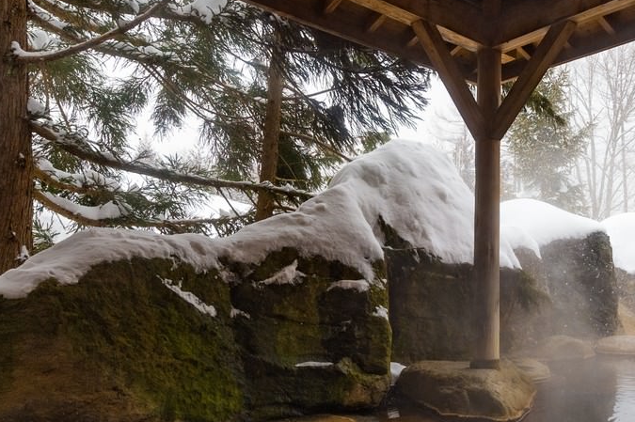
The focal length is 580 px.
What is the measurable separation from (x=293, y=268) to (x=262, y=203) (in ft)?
8.27

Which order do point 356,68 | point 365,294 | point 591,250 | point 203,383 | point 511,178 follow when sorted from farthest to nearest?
point 511,178
point 591,250
point 356,68
point 365,294
point 203,383

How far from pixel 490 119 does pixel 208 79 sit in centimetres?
299

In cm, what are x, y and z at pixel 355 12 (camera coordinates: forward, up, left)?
(566, 177, -43)

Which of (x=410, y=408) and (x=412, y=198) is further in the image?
(x=412, y=198)

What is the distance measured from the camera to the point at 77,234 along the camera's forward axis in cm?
472

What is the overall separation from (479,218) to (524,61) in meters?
1.84

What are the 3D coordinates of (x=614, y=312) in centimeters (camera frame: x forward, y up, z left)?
(933, -180, -534)

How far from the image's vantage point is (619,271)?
12849 mm

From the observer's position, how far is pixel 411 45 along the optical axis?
5.93 meters

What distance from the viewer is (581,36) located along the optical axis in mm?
5333

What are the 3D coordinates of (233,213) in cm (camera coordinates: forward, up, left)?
(727, -9, 86)

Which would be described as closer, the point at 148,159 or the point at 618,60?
the point at 148,159

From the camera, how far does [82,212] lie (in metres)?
6.45

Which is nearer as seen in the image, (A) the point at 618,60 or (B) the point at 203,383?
(B) the point at 203,383

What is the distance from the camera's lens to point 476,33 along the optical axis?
5376 millimetres

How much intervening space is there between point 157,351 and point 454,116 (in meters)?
23.6

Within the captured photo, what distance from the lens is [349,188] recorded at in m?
6.13

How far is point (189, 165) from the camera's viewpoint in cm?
751

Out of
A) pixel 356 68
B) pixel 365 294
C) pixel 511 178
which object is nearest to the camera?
pixel 365 294

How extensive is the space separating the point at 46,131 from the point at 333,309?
3132mm

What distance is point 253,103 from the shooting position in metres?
7.53

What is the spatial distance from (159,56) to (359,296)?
310cm
